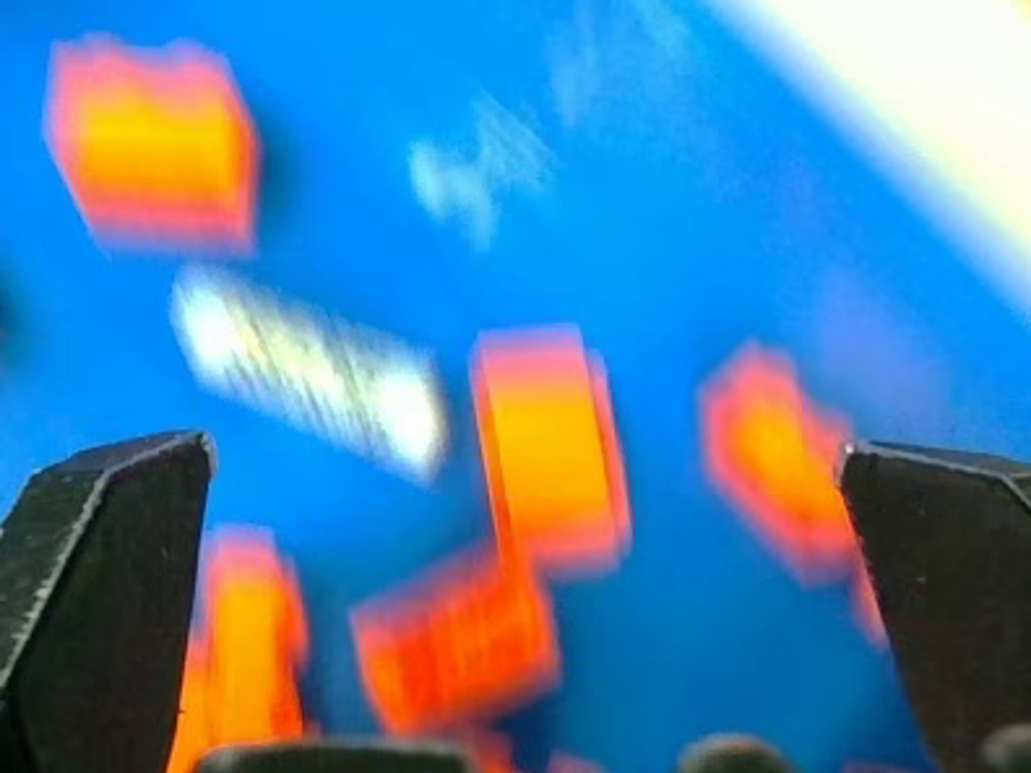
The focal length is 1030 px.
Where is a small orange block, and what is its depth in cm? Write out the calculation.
Location: (540, 389)
Edges: (486, 460), (614, 441)
Size in pixels = √((614 - 486)² + (460 - 441)²) = 129 px
Real size ≈ 2.5 cm
Distance from the camera = focal length × real size / size in pixels = 1030 × 2.5 / 129 = 20.0 cm
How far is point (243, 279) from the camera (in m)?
0.193
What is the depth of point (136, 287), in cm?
18.9
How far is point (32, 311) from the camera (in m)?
0.186
